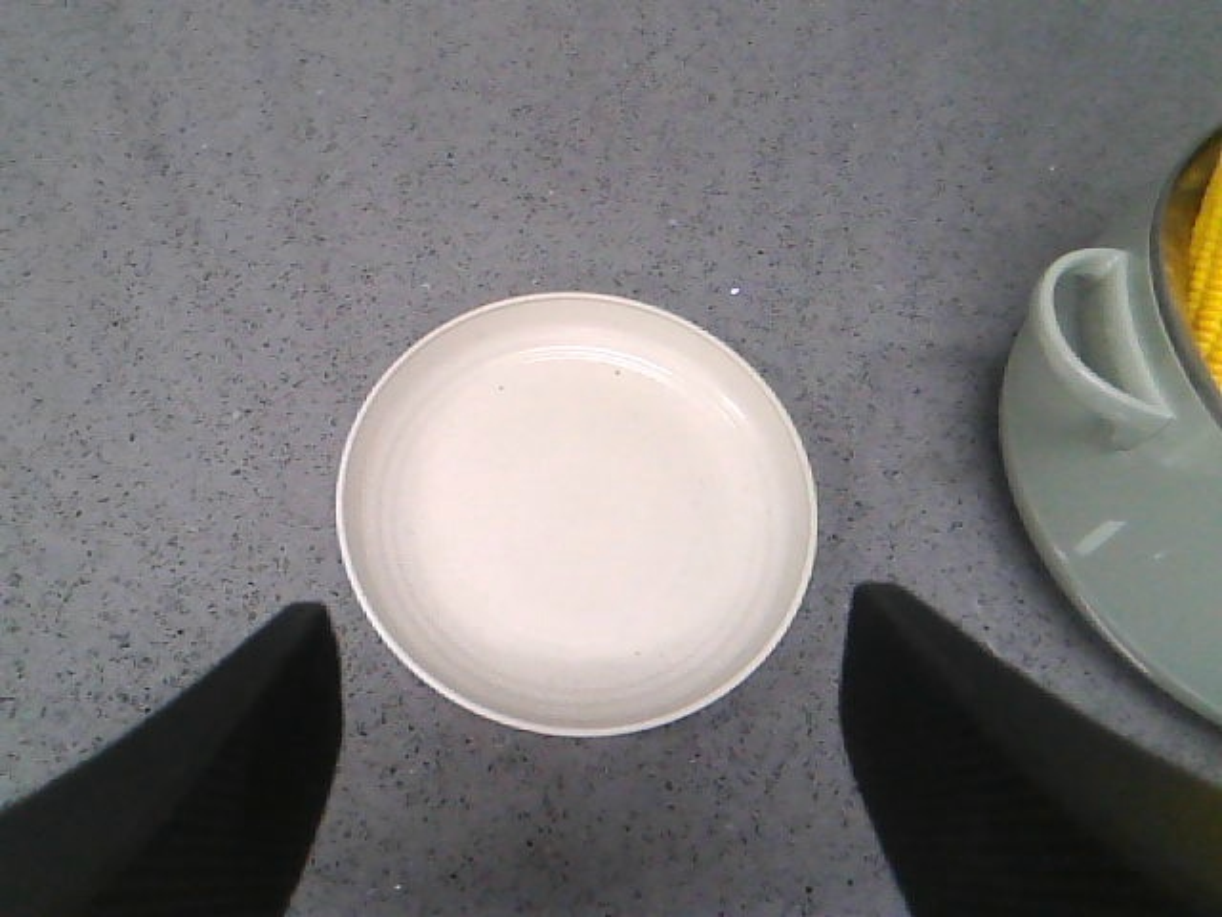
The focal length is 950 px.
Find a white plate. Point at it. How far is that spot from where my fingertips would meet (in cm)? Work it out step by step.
Where the fingertips would meet: pixel (590, 656), depth ≈ 12.0 cm
White plate: pixel (575, 497), depth ≈ 40.4 cm
Ahead = object depth − fingertip depth = 40.4 − 12.0 = 28.4 cm
Right of the fingertips ≈ -0.6 cm
Down from the fingertips ≈ 0.4 cm
Straight-line distance = √(ahead² + right² + down²) = √(28.4² + (-0.6)² + 0.4²) = 28.4 cm
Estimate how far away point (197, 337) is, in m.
0.44
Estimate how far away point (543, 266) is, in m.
0.47
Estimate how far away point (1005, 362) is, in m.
0.47
